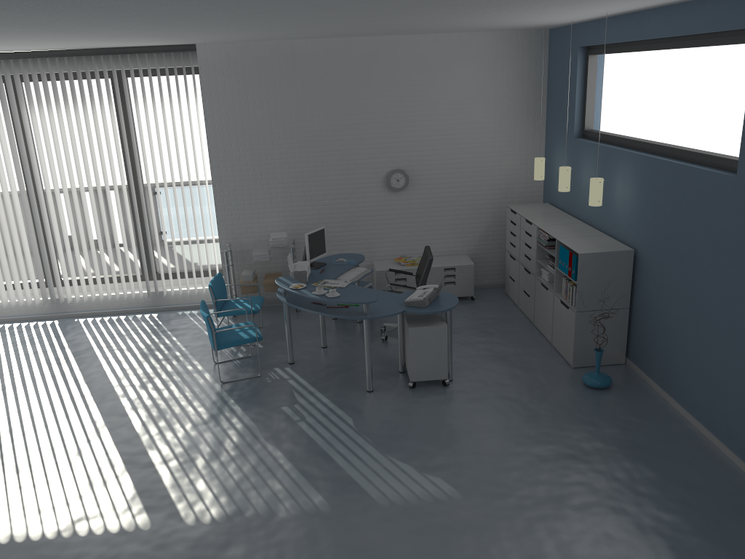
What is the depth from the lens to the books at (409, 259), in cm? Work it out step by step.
Opposite edges: (394, 259), (420, 259)
Actual span parallel to the image plane ≈ 32.8 cm
Span in pixels = 420 - 394 = 26 px
Focal length ≈ 650 px
Distance from the camera = focal length * actual span / span in pixels = 650 * 32.8 / 26 = 820.0 cm
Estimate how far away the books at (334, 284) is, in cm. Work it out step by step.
Opposite edges: (317, 283), (348, 284)
Actual span parallel to the image plane ≈ 31.7 cm
Span in pixels = sqrt((348 - 317)^2 + (284 - 283)^2) = 31 px
Distance from the camera = focal length * actual span / span in pixels = 650 * 31.7 / 31 = 664.7 cm
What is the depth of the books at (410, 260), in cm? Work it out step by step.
Opposite edges: (396, 260), (420, 260)
Actual span parallel to the image plane ≈ 30.1 cm
Span in pixels = 420 - 396 = 24 px
Distance from the camera = focal length * actual span / span in pixels = 650 * 30.1 / 24 = 815.2 cm
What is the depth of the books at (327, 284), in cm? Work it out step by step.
Opposite edges: (313, 285), (339, 282)
Actual span parallel to the image plane ≈ 26.8 cm
Span in pixels = sqrt((339 - 313)^2 + (285 - 282)^2) = 26 px
Distance from the camera = focal length * actual span / span in pixels = 650 * 26.8 / 26 = 670.0 cm
